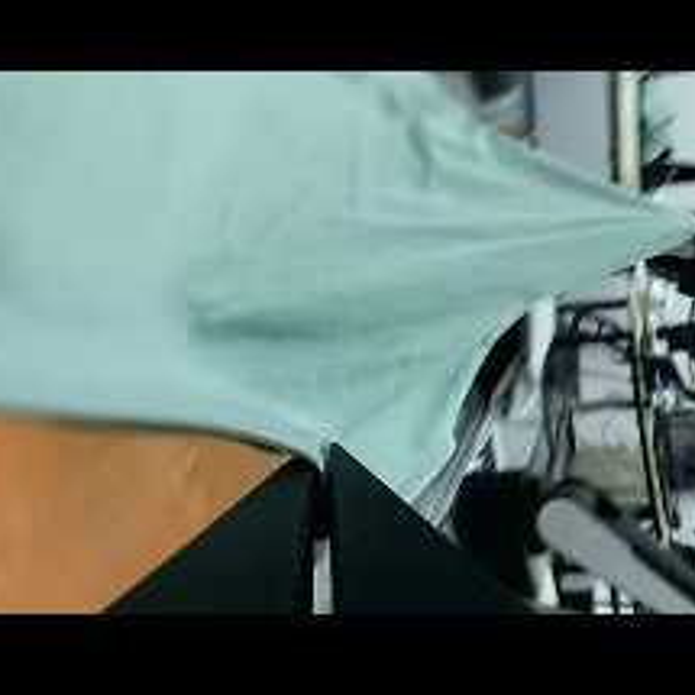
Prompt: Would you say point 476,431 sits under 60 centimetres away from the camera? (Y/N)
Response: N

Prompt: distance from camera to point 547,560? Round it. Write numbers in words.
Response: eighty-five centimetres

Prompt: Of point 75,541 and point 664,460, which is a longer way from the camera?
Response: point 664,460

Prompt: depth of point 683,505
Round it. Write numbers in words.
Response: two hundred ninety-eight centimetres

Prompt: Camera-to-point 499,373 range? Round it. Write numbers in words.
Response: one hundred seven centimetres

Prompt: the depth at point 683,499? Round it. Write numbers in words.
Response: two hundred ninety-nine centimetres

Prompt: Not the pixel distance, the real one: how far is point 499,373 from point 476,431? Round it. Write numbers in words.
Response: thirteen centimetres

